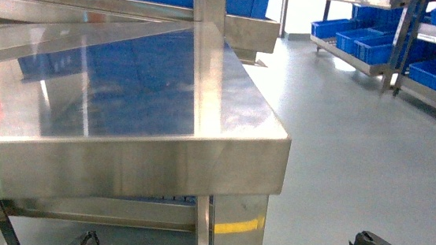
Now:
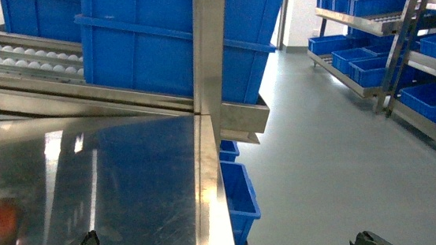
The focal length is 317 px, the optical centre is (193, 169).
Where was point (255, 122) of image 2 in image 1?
[264, 39]
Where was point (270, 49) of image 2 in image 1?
out of view
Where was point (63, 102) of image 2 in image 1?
[44, 7]
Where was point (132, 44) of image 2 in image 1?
out of view
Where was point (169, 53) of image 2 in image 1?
out of view
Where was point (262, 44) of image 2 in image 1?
out of view
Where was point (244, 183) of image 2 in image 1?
hidden
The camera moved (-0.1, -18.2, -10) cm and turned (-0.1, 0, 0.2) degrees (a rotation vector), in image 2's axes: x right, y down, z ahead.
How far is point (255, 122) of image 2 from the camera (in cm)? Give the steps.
Match in image 1: (264, 39)
Lens distortion: small
Corrected for the turn = (264, 39) rotated by (0.1, 0, -0.2) degrees = (264, 38)
Parallax in y = 38 - 122 = -84 px
Pixels from centre = 38 - 169 = -131 px
Depth = (focal length * move down - pixels from centre * move ahead) / parallax = (317 * (-18.2) - (-131) * (-10)) / (-84) = (-5769.4 - 1310) / (-84) = -7079.4 / (-84) = 84.3 cm
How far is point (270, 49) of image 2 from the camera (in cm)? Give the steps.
Match in image 1: out of view, so can't triangulate
Depth by eye: about 74.2 cm
